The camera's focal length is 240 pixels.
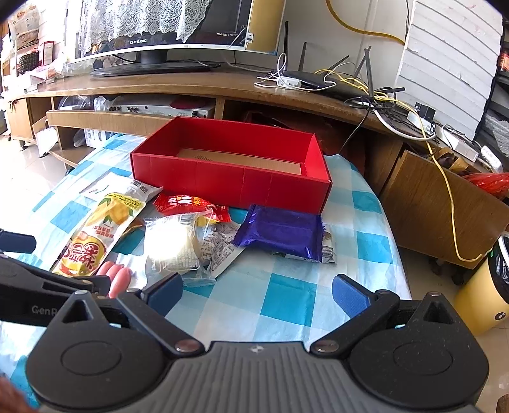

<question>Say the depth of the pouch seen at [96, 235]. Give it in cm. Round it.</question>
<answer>23</answer>
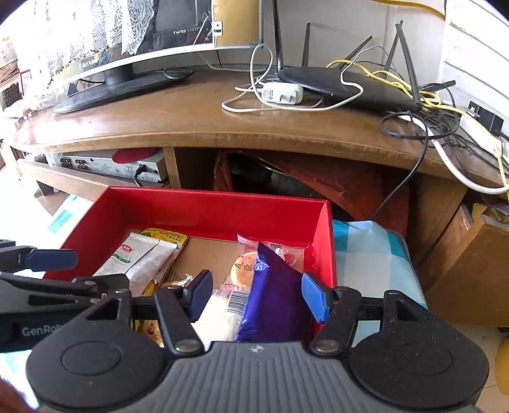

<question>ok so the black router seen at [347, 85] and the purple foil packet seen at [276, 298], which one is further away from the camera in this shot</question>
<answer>black router</answer>
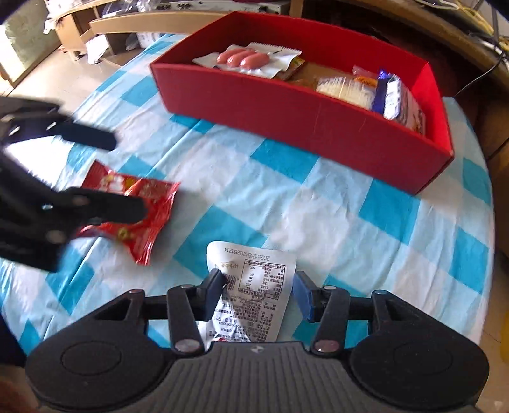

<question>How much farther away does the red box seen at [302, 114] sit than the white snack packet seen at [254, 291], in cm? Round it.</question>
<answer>4</answer>
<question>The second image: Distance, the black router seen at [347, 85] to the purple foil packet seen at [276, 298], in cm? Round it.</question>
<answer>31</answer>
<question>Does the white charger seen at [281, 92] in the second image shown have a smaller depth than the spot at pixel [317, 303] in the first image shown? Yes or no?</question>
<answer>no</answer>
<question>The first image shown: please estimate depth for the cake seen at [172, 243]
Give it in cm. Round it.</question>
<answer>22</answer>
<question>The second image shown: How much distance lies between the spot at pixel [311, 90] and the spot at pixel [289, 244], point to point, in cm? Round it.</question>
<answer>22</answer>
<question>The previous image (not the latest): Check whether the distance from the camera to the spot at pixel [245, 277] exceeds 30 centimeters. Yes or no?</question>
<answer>no</answer>
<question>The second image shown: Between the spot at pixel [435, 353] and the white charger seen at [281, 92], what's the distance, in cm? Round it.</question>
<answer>32</answer>
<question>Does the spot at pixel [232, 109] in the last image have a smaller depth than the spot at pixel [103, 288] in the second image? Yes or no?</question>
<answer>no</answer>
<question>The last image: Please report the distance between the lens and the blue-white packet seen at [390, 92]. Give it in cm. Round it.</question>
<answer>17</answer>
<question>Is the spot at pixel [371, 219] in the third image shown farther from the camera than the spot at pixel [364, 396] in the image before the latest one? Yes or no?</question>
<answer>yes</answer>
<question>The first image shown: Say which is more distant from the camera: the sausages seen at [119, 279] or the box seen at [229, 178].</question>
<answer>box</answer>
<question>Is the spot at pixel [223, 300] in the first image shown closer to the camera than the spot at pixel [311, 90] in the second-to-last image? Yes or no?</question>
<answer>yes</answer>
